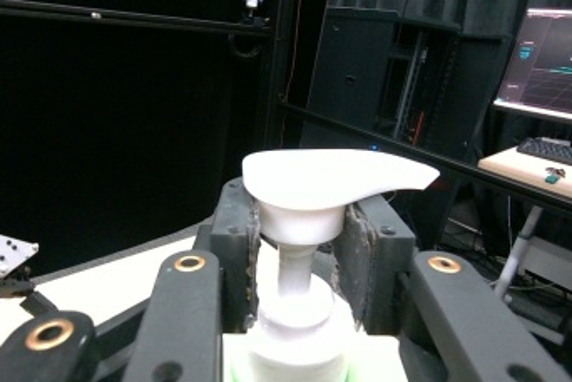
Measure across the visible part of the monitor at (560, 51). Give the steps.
Real size ≈ 36.1 cm
Endpoints: (556, 119), (563, 11)
Size in pixels = sqrt((563 - 556)^2 + (119 - 11)^2) = 108 px
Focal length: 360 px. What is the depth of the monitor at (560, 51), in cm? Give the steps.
Depth = focal length * real size / size in pixels = 360 * 36.1 / 108 = 120.3 cm
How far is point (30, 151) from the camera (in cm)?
114.6
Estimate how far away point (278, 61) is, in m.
1.512
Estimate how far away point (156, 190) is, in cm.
152.6
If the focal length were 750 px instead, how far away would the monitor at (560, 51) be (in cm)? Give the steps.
Depth = focal length * real size / size in pixels = 750 * 36.1 / 108 = 250.7 cm
